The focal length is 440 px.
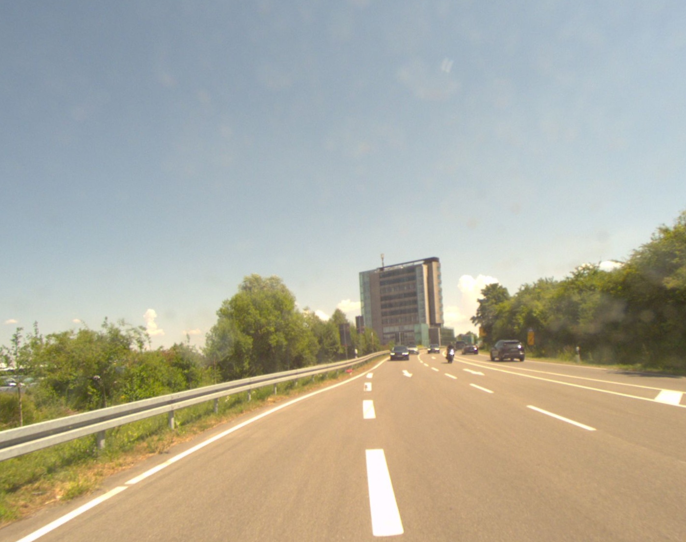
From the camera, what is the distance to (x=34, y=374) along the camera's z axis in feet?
52.9

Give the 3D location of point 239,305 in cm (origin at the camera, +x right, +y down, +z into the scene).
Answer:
(-907, 329, 4057)

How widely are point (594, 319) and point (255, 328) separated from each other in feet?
91.0

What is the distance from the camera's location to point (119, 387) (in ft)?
79.1

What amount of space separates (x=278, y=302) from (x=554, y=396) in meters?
33.6

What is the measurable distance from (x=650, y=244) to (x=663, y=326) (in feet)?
17.1

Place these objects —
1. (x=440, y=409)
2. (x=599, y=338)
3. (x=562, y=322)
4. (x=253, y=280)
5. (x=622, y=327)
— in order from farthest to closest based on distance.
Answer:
(x=253, y=280) → (x=562, y=322) → (x=599, y=338) → (x=622, y=327) → (x=440, y=409)

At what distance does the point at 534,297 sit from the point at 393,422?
4703cm

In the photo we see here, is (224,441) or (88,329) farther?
(88,329)

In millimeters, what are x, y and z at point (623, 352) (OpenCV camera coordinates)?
(18093, 5168, 26814)

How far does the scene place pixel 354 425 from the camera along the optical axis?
8.85 m

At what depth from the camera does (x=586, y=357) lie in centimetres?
2925

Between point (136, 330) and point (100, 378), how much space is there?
8.83ft

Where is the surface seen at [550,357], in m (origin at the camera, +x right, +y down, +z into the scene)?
(16.22, 6.67, 32.70)

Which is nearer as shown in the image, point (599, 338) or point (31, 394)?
point (31, 394)

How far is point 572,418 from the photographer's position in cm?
863

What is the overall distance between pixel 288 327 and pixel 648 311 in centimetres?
2985

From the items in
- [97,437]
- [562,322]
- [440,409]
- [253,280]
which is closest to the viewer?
[97,437]

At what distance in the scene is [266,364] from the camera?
44.9 meters

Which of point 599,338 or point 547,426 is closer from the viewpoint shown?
point 547,426

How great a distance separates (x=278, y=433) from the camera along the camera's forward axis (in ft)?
27.7

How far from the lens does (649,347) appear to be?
24304mm

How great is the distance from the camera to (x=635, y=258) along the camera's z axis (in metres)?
27.0
